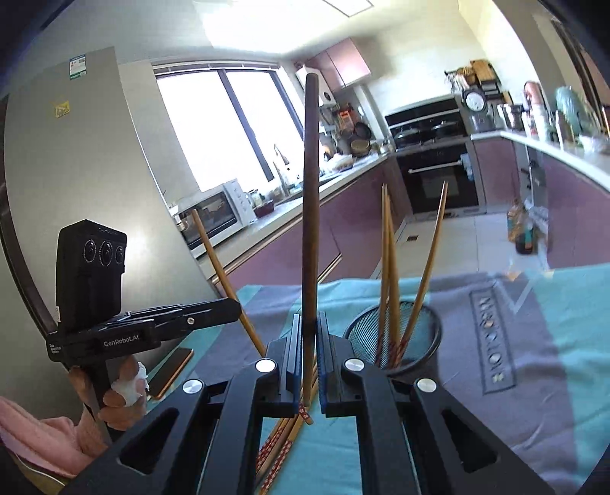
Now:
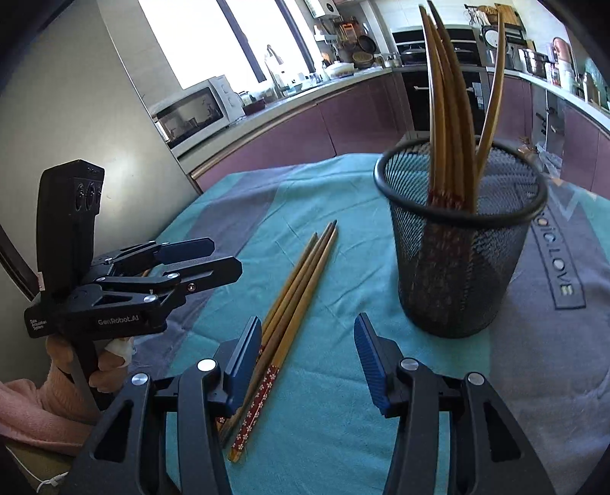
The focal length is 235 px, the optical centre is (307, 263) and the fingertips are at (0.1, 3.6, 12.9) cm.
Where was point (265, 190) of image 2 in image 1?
[278, 311]
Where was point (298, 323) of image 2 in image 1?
[305, 414]
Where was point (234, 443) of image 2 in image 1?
[263, 484]
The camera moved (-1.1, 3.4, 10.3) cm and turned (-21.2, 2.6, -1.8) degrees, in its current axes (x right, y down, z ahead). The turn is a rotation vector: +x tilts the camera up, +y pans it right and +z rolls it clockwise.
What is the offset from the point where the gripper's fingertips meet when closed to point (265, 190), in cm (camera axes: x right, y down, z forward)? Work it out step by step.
In image 1: (278, 311)
Lens distortion: too large to triangulate
Depth ≈ 33.3 cm
Right of the camera ≈ -6.2 cm
Down from the camera ≈ -11.0 cm
Offset = (right, down, depth) - fingertips = (-6.2, -11.0, 33.3) - (0.1, 3.6, 12.9) = (-6.3, -14.6, 20.4) cm
Would the fingertips close on that exact spot? no
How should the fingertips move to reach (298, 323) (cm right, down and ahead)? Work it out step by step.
In image 1: (305, 414)
Lens distortion: too large to triangulate
Depth ≈ 16.3 cm
Right of the camera = (x - centre x) · depth / focal length = (298 - 307) · 16.3 / 235 = -0.6 cm
Down from the camera = (y - centre y) · depth / focal length = (323 - 263) · 16.3 / 235 = 4.2 cm
Offset = (right, down, depth) - fingertips = (-0.6, 4.2, 16.3) - (0.1, 3.6, 12.9) = (-0.7, 0.6, 3.4) cm
Would the fingertips close on that exact spot? no
